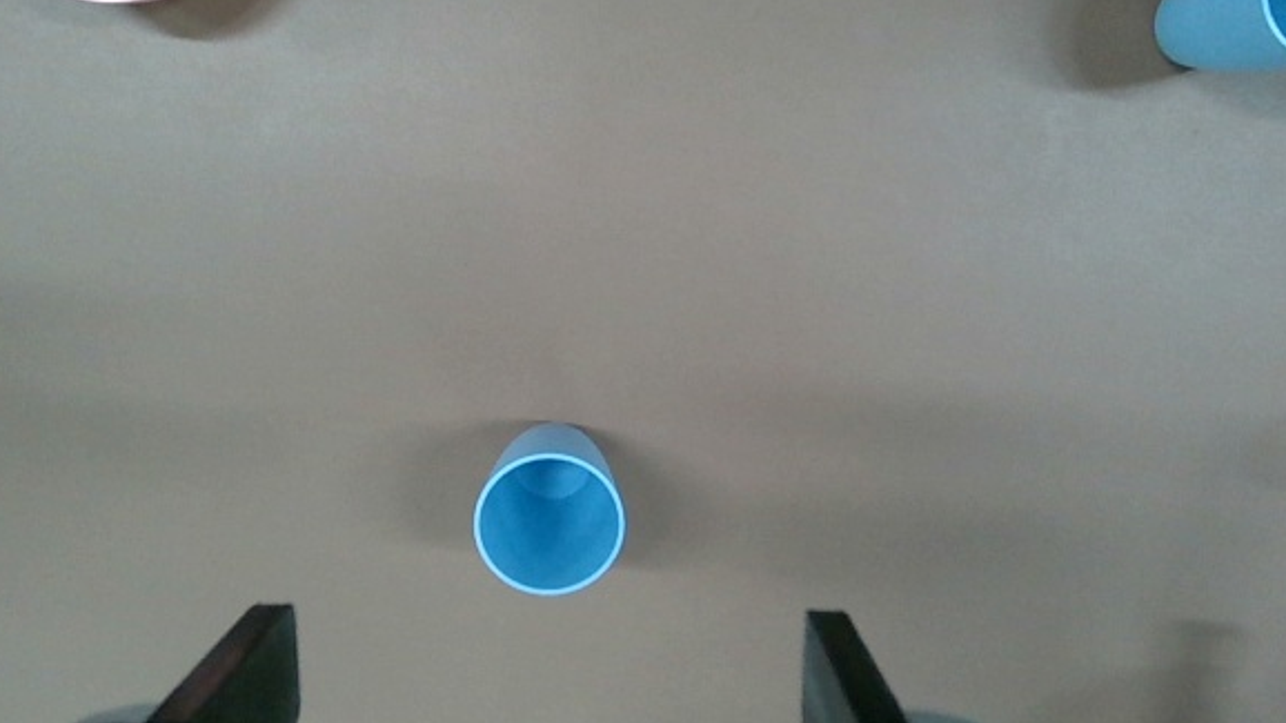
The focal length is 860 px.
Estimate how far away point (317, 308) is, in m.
0.54
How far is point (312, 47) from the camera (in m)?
0.51
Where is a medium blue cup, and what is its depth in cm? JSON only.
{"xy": [550, 519], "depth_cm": 52.5}
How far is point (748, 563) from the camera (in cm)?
56.7
